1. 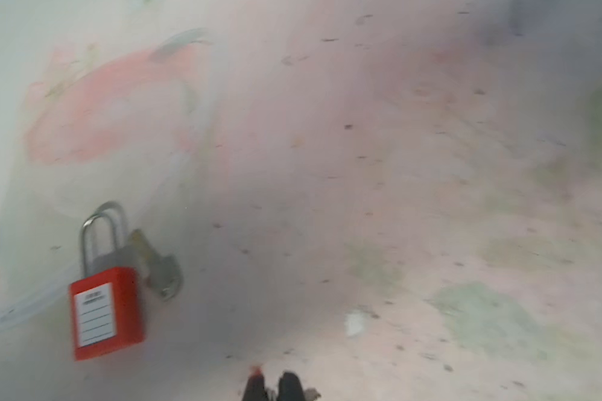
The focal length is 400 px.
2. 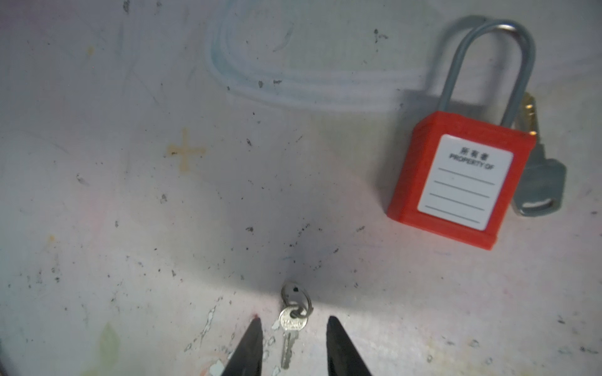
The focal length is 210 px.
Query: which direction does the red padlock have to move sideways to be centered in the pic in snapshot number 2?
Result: left
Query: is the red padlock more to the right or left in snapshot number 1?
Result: left
